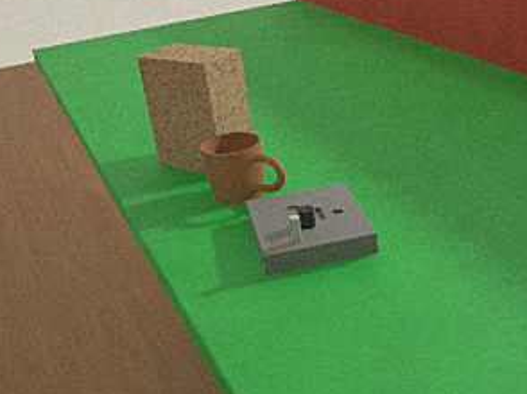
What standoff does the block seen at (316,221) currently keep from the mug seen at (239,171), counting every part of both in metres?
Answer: 0.015 m
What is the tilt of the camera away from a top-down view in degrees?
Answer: 65°
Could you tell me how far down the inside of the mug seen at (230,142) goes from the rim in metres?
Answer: 0.063 m
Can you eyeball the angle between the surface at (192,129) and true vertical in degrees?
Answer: 0°
